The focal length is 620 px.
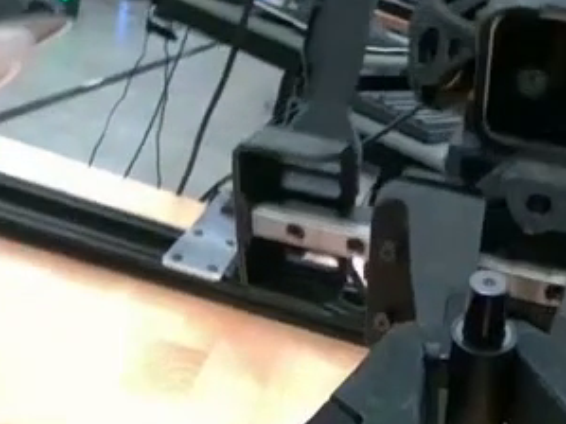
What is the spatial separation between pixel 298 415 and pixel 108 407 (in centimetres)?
12.2

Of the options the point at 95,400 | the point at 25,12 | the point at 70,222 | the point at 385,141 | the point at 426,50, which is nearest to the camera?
the point at 426,50

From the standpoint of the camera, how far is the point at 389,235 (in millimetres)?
160

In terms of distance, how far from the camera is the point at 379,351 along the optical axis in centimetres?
9.0

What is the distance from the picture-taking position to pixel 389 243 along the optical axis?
0.160 metres

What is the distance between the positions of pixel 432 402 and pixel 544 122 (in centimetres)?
10.8

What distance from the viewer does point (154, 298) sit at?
20.63 inches

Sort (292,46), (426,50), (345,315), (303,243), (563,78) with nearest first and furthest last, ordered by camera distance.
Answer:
(563,78)
(303,243)
(426,50)
(345,315)
(292,46)

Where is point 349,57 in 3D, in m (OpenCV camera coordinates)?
(0.052, -0.118, 0.474)

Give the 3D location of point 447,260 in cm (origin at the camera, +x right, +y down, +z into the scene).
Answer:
(4.1, 1.2, 15.0)

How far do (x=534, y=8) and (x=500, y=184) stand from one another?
0.162 ft

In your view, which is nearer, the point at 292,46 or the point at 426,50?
the point at 426,50

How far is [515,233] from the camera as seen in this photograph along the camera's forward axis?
169 millimetres

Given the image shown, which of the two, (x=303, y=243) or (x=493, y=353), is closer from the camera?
(x=493, y=353)

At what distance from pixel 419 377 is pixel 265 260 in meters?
0.140

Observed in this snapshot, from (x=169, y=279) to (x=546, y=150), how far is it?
0.414m

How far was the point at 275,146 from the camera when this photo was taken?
0.185m

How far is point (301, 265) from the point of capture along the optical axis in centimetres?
21.5

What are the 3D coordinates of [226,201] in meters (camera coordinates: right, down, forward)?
(-0.055, -0.010, 0.655)

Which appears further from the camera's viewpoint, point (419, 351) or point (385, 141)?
point (385, 141)

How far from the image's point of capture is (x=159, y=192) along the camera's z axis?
0.688 m

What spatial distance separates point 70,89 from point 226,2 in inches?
106.15

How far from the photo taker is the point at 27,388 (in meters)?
0.407
